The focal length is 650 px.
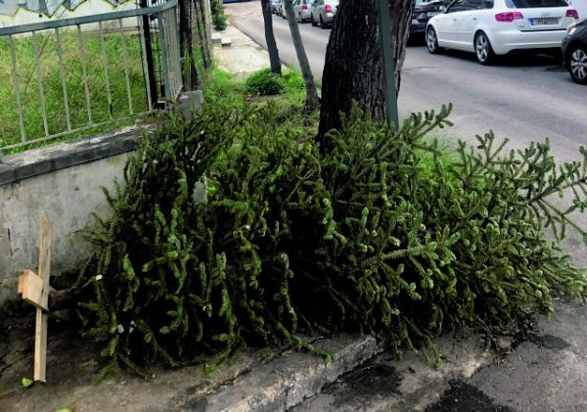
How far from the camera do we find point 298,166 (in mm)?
3525

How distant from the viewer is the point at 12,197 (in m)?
3.50

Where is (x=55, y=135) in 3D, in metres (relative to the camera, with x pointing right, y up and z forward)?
(-1.39, 0.41, 3.82)

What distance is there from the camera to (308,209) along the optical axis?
3.44m

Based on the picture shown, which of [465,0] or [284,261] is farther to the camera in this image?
[465,0]

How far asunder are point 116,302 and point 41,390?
0.51m

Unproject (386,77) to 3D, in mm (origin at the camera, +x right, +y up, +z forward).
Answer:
(532, 730, 3729)

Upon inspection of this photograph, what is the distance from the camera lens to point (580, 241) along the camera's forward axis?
496 centimetres

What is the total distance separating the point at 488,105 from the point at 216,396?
797cm

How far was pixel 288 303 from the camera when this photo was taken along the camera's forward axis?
3.21 meters

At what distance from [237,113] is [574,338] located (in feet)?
7.46

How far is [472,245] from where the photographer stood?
11.3 ft

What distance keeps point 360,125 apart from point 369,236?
0.80 metres

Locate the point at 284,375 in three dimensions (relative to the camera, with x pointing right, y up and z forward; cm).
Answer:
(-4, -80, 309)

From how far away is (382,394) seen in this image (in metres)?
3.19

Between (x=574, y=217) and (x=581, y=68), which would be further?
(x=581, y=68)

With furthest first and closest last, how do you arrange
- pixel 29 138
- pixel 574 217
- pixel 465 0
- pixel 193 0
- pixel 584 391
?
pixel 465 0 > pixel 193 0 > pixel 574 217 > pixel 29 138 > pixel 584 391

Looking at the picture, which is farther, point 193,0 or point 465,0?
point 465,0

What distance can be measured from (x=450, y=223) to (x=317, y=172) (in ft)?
2.59

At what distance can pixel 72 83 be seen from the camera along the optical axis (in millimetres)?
5355

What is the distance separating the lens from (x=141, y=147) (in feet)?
11.2

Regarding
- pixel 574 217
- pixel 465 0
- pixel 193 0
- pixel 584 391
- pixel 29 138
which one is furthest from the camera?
pixel 465 0

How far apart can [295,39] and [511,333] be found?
20.9 ft
